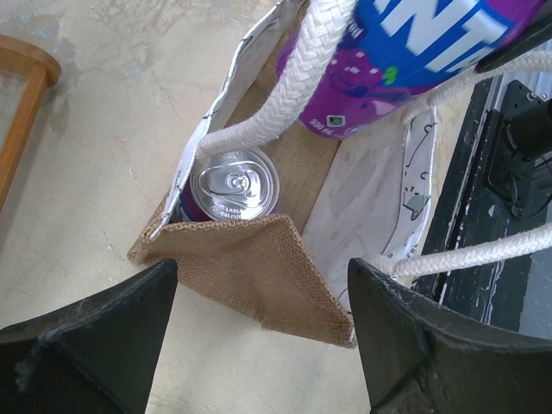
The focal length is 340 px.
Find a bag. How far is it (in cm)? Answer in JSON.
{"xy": [343, 197], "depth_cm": 30.4}
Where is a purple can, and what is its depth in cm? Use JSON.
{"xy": [230, 185], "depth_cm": 19.8}
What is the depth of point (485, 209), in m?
0.42
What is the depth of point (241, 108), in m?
0.34
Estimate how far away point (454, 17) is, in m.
0.12
